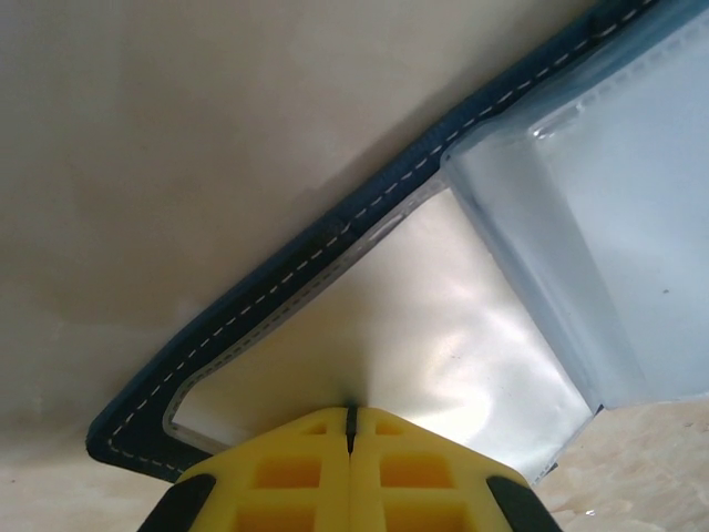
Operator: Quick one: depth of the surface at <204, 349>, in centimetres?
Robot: 7.5 cm or so.
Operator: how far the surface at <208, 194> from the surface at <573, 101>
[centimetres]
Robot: It's about 5.5 cm.
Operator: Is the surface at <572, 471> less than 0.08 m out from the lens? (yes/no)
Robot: no
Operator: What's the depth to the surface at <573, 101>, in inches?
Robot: That's 2.5 in.
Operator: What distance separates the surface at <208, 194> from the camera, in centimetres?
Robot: Depth: 6.1 cm.
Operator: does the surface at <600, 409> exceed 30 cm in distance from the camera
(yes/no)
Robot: no
